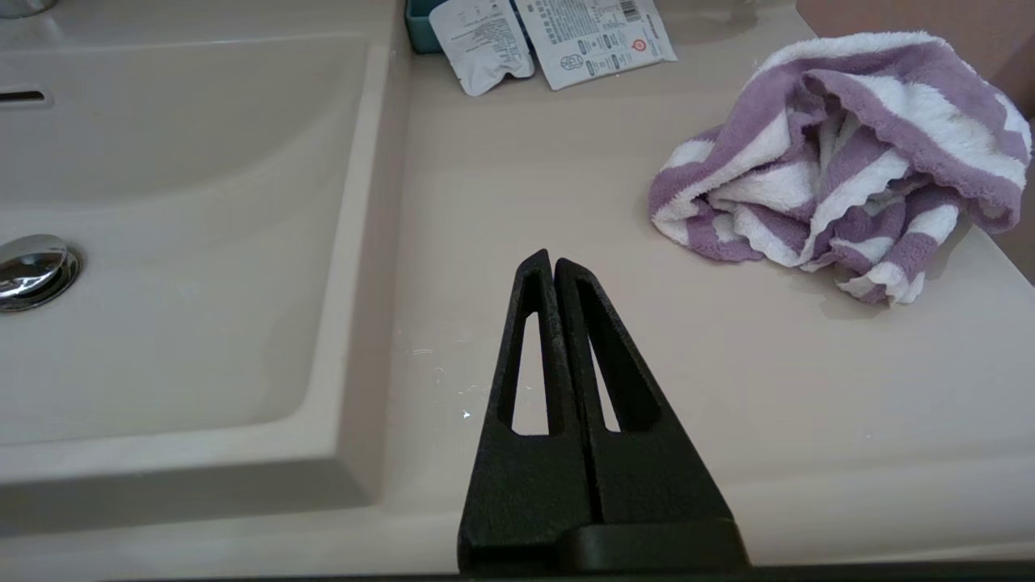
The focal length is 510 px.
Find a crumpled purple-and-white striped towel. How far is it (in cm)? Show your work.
Pixel: (848, 153)
Opposite edges: (816, 269), (881, 32)
Size in pixels = sqrt((881 - 816)^2 + (269 - 32)^2) = 246 px
Real size ≈ 13.4 cm
Depth = focal length * real size / size in pixels = 510 * 13.4 / 246 = 27.8 cm
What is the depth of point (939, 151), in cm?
25.9
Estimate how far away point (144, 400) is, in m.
0.296
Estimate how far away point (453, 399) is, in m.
0.259
